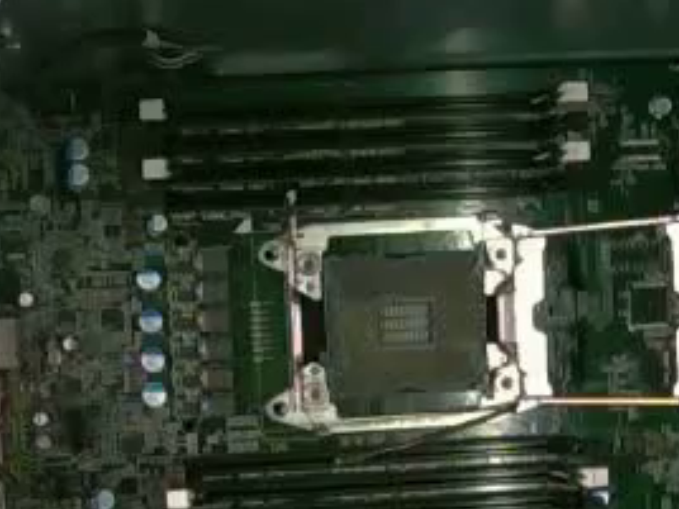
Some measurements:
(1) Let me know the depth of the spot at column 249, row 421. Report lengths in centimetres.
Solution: 35.6 centimetres
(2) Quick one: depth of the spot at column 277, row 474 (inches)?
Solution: 14.0 inches
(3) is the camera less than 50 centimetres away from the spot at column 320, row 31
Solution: yes
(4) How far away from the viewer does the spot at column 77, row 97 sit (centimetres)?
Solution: 35.1 centimetres
